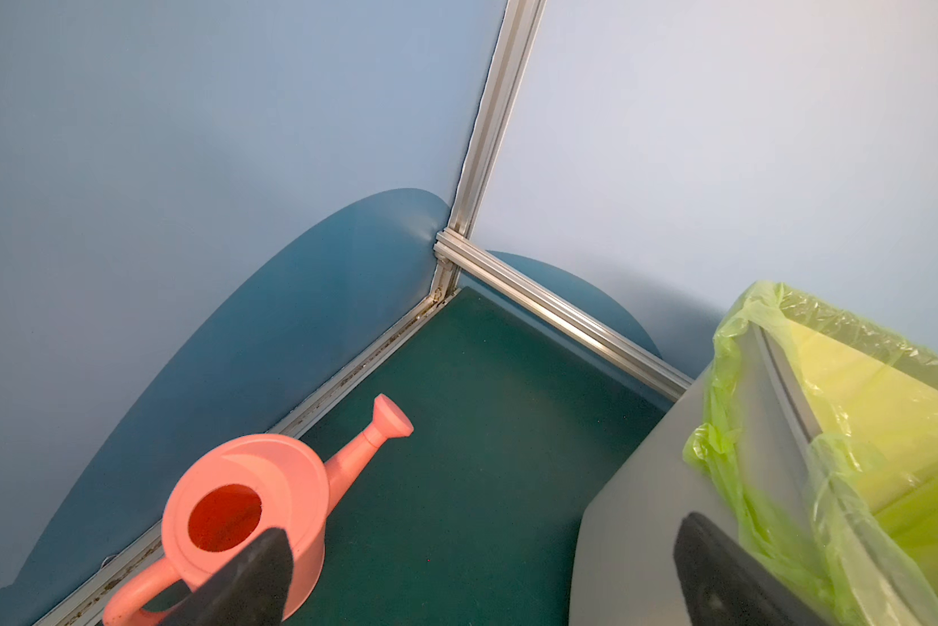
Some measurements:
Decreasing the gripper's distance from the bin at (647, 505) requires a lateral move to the right.
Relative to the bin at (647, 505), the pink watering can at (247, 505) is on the left in the image.
